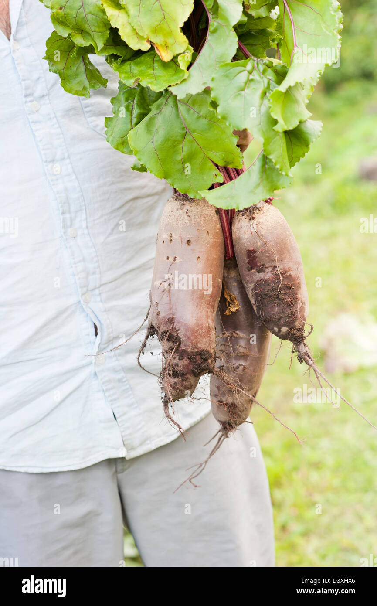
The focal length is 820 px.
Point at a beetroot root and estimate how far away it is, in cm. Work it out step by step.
Position in the image: (187, 293)
Edge pixels: (170, 419), (190, 199)
Span in pixels = √((190 - 170)² + (419 - 199)²) = 221 px
True span ≈ 24.0 cm
Distance = focal length × true span / span in pixels = 820 × 24.0 / 221 = 89.0 cm
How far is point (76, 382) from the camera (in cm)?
94.5
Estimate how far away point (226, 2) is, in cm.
78.3
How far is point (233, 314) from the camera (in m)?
0.96
